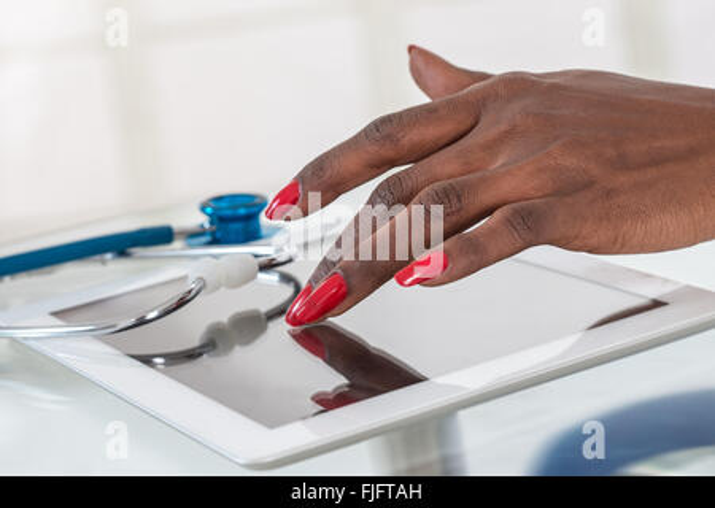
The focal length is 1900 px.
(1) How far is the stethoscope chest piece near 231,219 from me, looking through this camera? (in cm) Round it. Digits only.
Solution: 91
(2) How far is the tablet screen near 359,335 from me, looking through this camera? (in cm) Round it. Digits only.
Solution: 75
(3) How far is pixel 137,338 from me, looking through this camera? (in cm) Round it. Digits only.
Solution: 75
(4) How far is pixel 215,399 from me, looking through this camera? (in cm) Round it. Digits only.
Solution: 69
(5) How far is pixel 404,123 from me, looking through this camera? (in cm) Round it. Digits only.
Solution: 85
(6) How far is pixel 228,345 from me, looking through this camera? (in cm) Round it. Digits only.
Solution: 75
